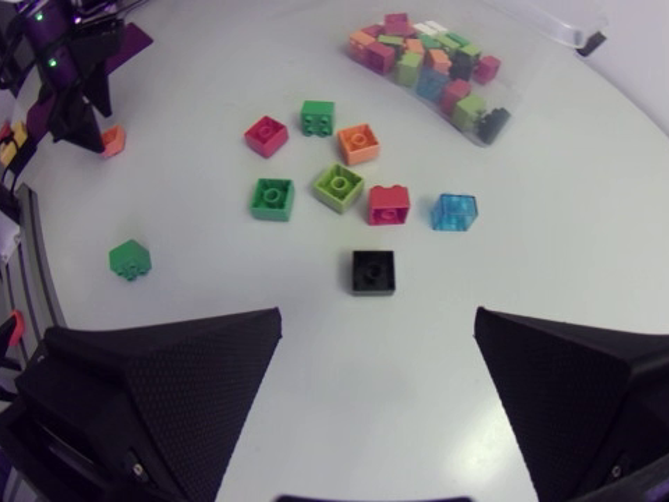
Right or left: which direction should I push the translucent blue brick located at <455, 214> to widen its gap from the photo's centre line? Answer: right
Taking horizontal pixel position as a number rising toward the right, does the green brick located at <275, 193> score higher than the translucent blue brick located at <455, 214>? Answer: no
